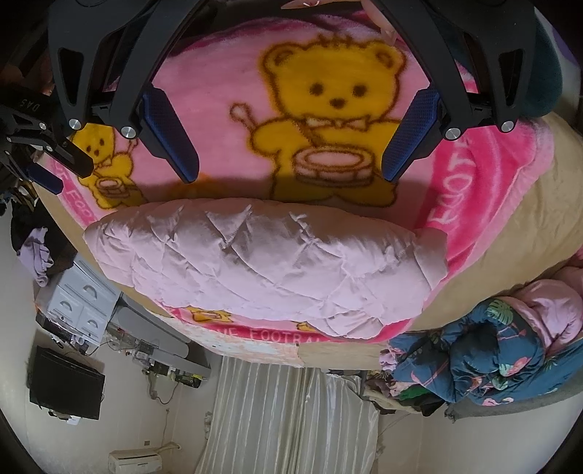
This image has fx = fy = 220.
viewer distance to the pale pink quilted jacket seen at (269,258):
24 cm
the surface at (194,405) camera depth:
228 cm
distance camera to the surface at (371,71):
16 cm
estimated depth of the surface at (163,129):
7 cm
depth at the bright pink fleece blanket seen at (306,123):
21 cm
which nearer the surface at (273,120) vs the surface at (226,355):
The surface at (273,120)
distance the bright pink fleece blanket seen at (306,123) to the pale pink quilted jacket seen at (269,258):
15 cm
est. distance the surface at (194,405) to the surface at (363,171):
343 cm
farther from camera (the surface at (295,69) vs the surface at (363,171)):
The surface at (363,171)
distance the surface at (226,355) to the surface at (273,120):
188 cm
